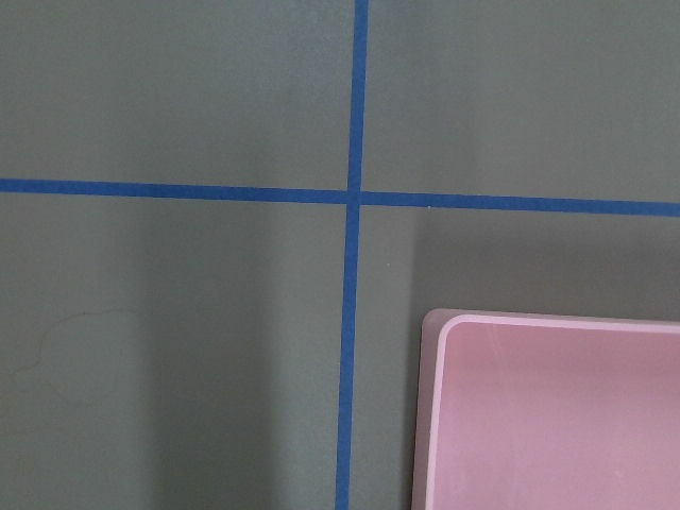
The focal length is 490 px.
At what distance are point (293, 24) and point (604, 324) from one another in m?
0.291

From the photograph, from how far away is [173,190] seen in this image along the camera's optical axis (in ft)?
1.195

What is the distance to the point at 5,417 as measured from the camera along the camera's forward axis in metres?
0.366

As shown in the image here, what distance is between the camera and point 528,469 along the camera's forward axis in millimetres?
370

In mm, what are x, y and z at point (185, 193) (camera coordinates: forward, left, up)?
(365, 116, 44)

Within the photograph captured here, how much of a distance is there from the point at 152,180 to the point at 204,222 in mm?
50

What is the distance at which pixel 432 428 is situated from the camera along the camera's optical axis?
26.7 cm

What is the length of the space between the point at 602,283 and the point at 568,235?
1.75 inches

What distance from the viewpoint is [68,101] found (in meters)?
0.362

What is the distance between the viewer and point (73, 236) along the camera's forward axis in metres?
0.364

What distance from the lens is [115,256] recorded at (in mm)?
365

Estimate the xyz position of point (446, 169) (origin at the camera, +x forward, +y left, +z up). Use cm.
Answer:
(36.7, -7.9, 6.3)

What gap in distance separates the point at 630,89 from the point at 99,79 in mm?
396

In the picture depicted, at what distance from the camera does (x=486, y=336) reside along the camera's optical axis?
0.368 metres

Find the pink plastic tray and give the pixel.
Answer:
[563,425]
